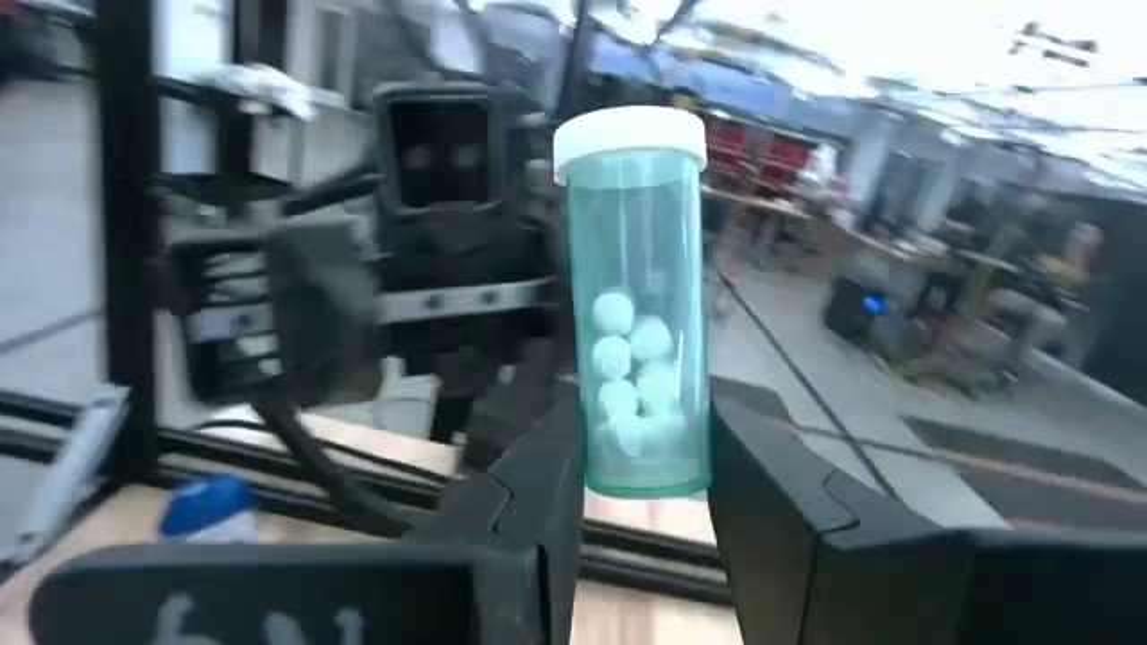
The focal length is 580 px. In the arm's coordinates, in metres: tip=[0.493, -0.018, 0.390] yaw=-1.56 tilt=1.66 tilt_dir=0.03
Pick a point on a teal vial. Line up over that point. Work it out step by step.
Teal vial: at (635, 307)
Spot straight below the gripper: (636, 424)
Offset right in the image: about -0.007 m
Offset up in the image: about -0.004 m
Image right, in the arm's axes = (cos(yaw), sin(yaw)) = (cos(-1.56), sin(-1.56)) = (0.011, -1.000)
Image up, in the arm's axes = (-sin(yaw), cos(yaw)) = (1.000, 0.011)
Move = offset right * image right + offset up * image up = -0.007 * (0.011, -1.000) + (-0.004) * (1.000, 0.011) = (-0.004, 0.007) m
New position = tip + move = (0.493, -0.018) + (-0.004, 0.007) = (0.489, -0.011) m
Length of the move = sqrt((-0.004)^2 + 0.007^2) = 0.008 m
Already lined up (within 0.02 m)? 0.008 < 0.02, so yes
